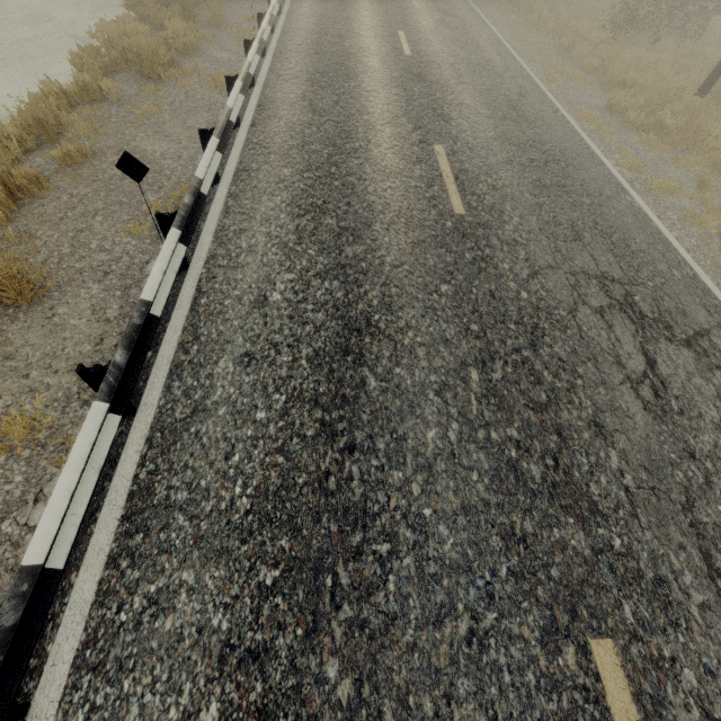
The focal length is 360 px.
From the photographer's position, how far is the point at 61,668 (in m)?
2.29

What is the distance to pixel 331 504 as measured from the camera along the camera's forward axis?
2.94m

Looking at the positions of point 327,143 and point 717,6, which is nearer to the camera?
point 327,143

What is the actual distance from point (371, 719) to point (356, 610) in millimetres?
562

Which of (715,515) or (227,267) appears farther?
(227,267)

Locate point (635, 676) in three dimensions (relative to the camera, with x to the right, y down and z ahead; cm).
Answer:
(187, 215, 245)

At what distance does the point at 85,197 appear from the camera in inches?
210

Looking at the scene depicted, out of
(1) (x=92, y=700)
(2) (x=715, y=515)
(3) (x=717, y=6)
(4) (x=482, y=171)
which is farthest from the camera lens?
(3) (x=717, y=6)

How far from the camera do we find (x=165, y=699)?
87.7 inches

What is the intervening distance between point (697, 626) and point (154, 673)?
12.5 feet

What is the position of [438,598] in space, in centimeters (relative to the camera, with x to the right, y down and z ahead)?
(57, 172, 261)

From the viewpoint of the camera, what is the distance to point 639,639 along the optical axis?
2.57 metres

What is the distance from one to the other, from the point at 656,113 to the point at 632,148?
61.3 inches

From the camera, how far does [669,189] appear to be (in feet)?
23.2

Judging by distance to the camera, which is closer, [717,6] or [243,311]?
[243,311]

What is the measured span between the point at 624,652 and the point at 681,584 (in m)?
0.78

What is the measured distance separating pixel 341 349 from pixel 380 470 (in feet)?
4.41

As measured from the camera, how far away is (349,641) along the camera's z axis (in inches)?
95.9

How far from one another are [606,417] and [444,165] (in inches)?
196

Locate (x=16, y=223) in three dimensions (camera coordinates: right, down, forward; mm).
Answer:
(-4654, -1851, 4875)

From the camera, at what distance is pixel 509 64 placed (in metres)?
10.5

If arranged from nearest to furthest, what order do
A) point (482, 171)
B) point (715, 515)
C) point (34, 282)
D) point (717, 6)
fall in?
point (715, 515) → point (34, 282) → point (482, 171) → point (717, 6)

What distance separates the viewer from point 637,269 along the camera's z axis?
5238 millimetres
